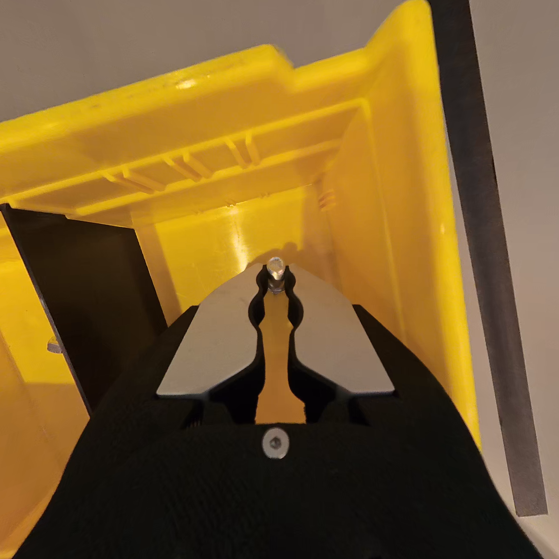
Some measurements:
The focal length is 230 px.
### Between the point at (366, 337) and the point at (514, 479), how far is it, in centimetres?
24.3

### Between the point at (493, 114) and the point at (415, 341), how far is it, in centimetres?
16.3

### Between the point at (530, 251) and the point at (499, 479), how far is it, in centimetres?
18.6

### How far does the camera sit from the point at (514, 479), in centimetres?
19.2

### I'd like to know which is nearer the camera: the point at (530, 251) or the point at (415, 341).
point at (415, 341)

### How far off is the point at (499, 479) from whoever took this picture, in centimetres?
19.2

